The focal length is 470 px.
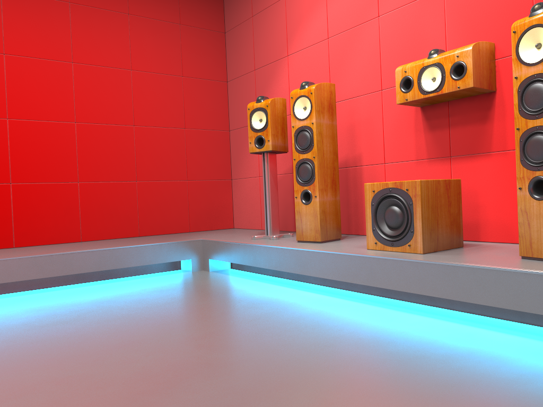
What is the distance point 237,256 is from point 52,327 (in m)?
1.38

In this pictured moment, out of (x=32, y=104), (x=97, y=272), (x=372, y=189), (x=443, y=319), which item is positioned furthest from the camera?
(x=32, y=104)

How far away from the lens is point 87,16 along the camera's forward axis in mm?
4001

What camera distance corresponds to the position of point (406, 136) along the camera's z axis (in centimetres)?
305

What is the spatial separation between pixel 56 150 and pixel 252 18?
2.12m

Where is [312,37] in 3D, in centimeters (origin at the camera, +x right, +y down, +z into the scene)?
(33, -132, 374)

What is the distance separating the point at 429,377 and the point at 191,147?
3550 millimetres

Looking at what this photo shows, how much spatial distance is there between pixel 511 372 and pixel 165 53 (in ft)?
13.0

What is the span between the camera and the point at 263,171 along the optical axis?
3479 millimetres

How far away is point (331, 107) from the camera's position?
3088mm

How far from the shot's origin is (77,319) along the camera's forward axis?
7.55 ft

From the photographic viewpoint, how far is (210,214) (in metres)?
4.67

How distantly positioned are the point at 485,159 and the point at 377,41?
3.76ft

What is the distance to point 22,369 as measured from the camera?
1.63m

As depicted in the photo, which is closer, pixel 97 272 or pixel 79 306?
pixel 79 306

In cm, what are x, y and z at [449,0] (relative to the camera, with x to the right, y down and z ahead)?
(105, -119, 277)

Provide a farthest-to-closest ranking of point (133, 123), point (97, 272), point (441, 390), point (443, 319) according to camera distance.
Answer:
point (133, 123) → point (97, 272) → point (443, 319) → point (441, 390)

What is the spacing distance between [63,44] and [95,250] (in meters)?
1.84

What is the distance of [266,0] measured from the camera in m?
4.21

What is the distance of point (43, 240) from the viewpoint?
148 inches

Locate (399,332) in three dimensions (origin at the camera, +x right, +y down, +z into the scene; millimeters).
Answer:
(510, 512, 1871)

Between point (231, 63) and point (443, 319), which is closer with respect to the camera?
point (443, 319)

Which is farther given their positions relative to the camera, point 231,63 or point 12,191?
point 231,63
